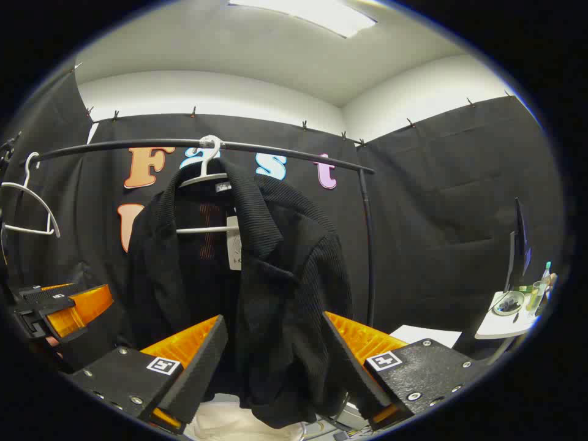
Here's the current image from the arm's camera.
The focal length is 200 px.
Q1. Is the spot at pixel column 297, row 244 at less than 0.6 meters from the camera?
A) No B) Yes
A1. B

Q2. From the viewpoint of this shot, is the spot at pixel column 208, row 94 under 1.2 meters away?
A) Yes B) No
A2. B

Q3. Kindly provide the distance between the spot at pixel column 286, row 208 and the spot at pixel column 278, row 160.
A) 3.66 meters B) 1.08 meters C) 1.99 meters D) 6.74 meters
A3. B

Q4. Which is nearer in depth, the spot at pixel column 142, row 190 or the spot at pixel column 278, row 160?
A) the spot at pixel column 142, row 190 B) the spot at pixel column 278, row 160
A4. A

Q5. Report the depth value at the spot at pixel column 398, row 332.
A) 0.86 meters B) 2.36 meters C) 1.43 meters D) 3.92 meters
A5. A

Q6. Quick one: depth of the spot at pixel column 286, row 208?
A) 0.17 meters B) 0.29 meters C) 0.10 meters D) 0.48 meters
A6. B

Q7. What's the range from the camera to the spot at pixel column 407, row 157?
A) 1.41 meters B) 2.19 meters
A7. A

